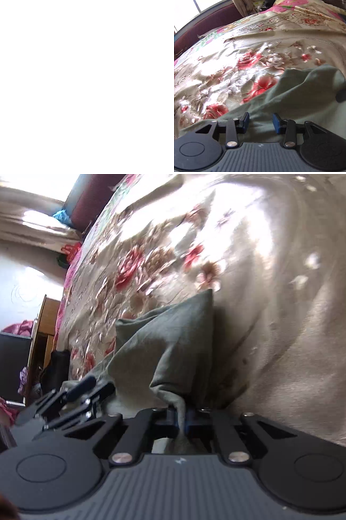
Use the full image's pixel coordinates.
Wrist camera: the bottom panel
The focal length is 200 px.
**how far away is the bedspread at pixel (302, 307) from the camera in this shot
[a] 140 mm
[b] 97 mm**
b

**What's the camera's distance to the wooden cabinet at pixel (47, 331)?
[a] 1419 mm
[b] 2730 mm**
a

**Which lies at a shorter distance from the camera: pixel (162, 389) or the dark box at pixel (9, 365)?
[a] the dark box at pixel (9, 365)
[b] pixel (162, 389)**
b

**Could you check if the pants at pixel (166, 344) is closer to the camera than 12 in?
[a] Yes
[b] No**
a

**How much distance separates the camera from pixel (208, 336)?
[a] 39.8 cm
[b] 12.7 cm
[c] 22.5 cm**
b

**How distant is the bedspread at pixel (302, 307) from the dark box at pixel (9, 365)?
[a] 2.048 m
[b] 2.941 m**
a

